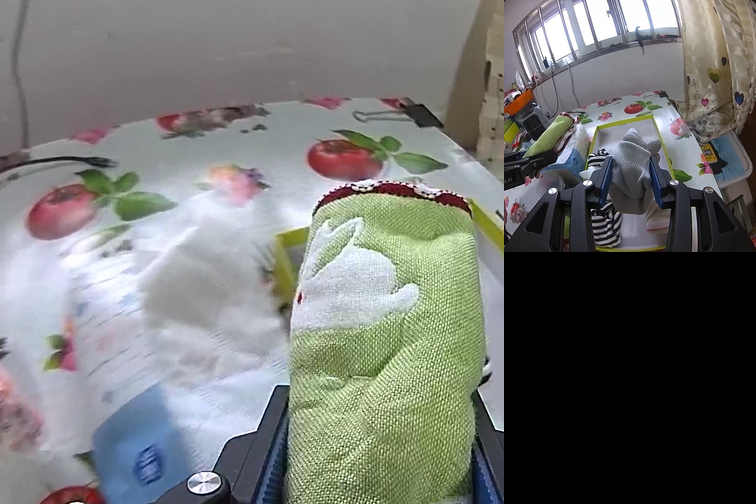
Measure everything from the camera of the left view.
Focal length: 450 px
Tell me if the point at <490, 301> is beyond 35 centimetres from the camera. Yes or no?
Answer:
no
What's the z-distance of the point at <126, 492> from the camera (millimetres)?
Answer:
approximately 138 millimetres
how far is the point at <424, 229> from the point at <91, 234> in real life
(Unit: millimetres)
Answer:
approximately 264 millimetres
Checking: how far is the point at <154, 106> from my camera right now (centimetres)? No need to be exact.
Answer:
approximately 56 centimetres
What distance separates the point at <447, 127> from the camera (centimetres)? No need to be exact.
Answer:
approximately 65 centimetres
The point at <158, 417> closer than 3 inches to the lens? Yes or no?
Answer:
no
